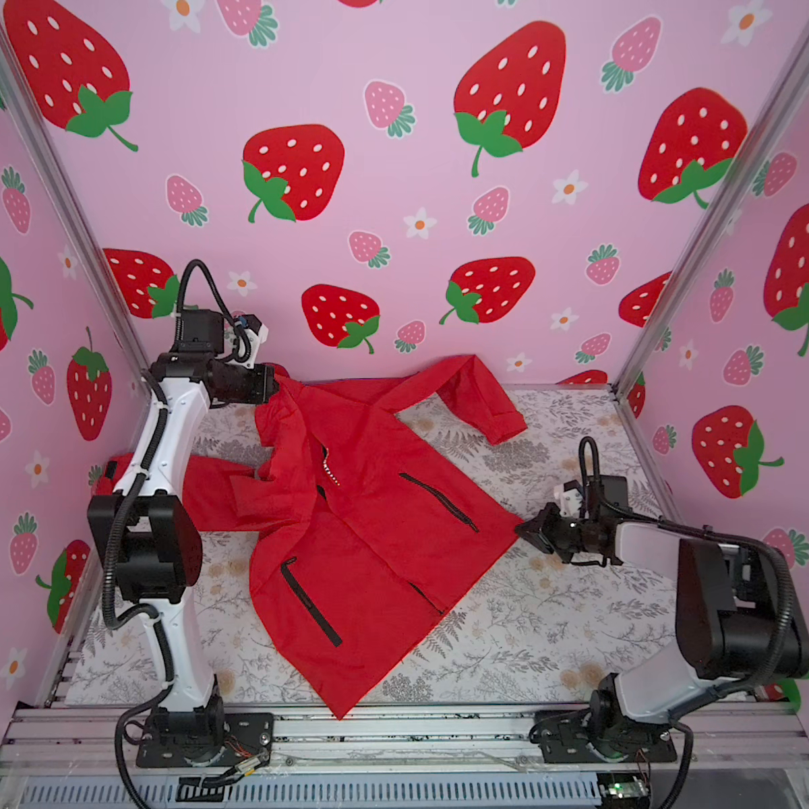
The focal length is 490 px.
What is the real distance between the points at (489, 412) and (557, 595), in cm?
40.6
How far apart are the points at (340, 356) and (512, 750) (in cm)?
84.2
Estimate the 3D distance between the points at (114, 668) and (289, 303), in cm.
77.4
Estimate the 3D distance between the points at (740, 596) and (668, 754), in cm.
38.2
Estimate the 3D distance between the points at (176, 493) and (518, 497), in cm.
72.2
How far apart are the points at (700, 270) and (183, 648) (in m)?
1.14
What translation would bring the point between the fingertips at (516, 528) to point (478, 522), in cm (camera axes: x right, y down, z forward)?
-6.5, -0.6, 3.1
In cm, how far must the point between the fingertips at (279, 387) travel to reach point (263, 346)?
9.5
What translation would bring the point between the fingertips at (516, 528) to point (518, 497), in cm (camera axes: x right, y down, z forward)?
2.9, -5.0, 7.8
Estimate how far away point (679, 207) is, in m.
0.92
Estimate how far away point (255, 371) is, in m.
0.81
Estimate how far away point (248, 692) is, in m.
0.80
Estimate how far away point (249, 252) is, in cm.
99.2
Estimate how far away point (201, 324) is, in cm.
70.9
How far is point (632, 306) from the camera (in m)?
1.09
